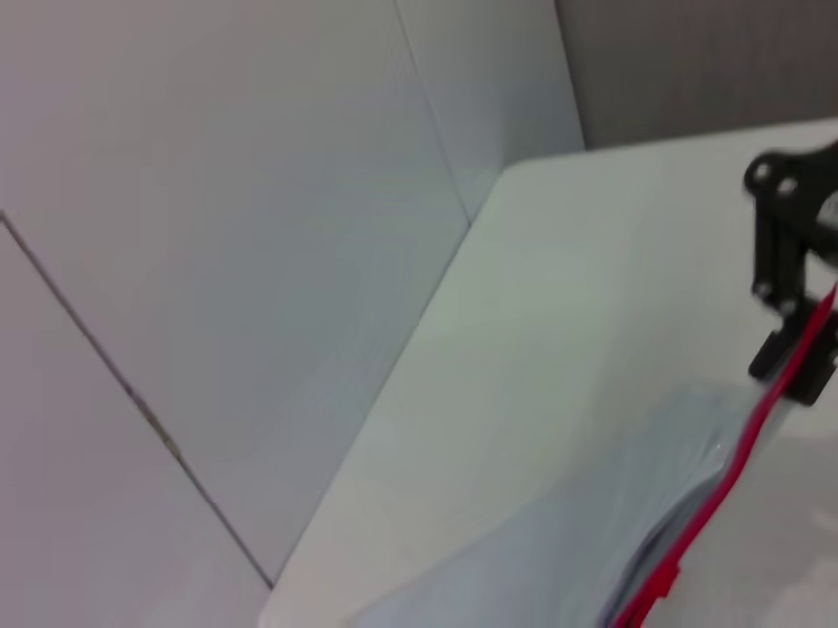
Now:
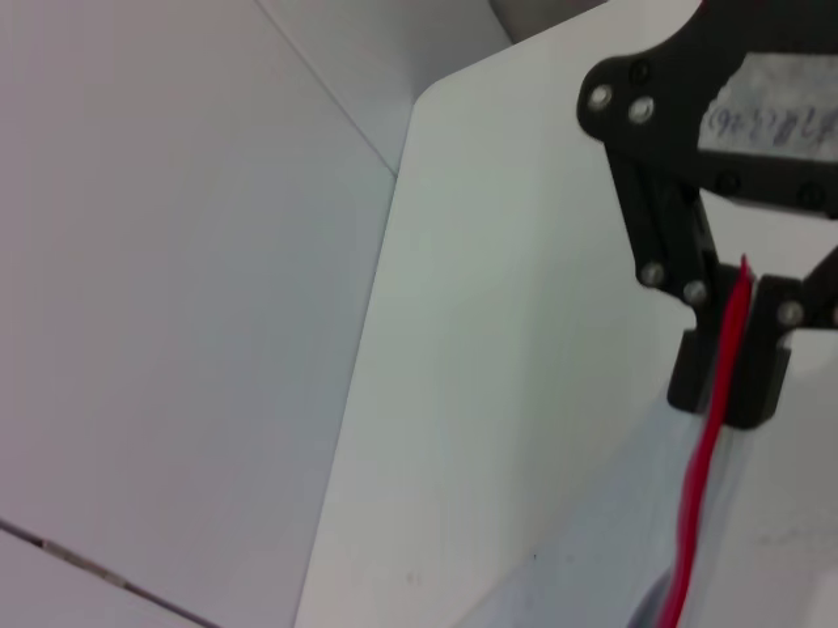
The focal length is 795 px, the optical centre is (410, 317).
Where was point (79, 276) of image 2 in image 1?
[223, 193]
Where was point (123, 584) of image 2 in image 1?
[176, 454]
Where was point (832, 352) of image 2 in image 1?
[828, 447]
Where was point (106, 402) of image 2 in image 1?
[211, 301]
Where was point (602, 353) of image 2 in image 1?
[626, 405]
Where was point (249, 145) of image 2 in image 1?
[371, 149]
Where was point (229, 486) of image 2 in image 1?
[274, 416]
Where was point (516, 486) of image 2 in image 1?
[522, 492]
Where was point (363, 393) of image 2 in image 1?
[396, 389]
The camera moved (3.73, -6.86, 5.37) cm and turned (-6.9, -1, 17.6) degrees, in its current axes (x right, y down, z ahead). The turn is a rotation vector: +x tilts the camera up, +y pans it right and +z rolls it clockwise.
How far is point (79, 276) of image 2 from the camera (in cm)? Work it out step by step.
In image 1: (223, 193)
Lens distortion: small
Without the rotation = (223, 193) rotated by (6.9, 1, -17.6) degrees = (190, 157)
Shift in y = 157 - 276 = -119 px
Pixels from centre = 157 - 317 = -160 px
Depth = (focal length × move down - pixels from centre × move ahead) / shift = (795 × (-6.86) - (-160) × 5.37) / (-119) = (-5453.7 - (-859.2)) / (-119) = -4594.5 / (-119) = 38.6 cm
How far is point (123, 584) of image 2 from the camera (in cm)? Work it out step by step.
In image 1: (176, 454)
Lens distortion: small
Without the rotation = (176, 454) rotated by (6.9, 1, -17.6) degrees = (232, 418)
Shift in y = 418 - 584 = -166 px
Pixels from centre = 418 - 317 = 101 px
Depth = (focal length × move down - pixels from centre × move ahead) / shift = (795 × (-6.86) - 101 × 5.37) / (-166) = (-5453.7 - 542.37) / (-166) = -5996.07 / (-166) = 36.1 cm
